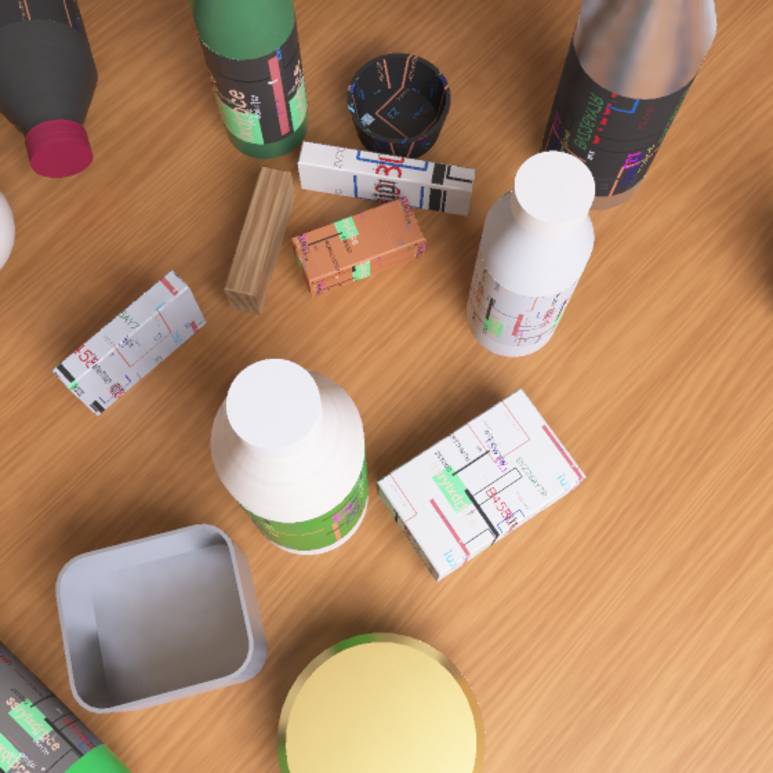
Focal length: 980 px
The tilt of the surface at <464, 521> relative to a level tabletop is 0°.
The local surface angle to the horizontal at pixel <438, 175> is 0°.
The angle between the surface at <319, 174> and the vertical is 0°.
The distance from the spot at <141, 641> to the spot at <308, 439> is 7.0 inches.
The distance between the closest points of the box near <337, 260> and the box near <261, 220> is 0.3 inches.
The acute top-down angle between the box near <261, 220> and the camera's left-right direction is 77°.
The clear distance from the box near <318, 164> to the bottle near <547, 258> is 1.4 inches.
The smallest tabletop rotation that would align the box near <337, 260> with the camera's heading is 67°.
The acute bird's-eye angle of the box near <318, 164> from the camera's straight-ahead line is 80°.
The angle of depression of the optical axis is 73°.
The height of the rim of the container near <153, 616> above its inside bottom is 1.9 inches.
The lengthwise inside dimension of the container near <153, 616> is 2.8 inches.
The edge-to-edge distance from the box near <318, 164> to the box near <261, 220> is 0.2 inches.
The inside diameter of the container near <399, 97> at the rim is 1.9 inches.
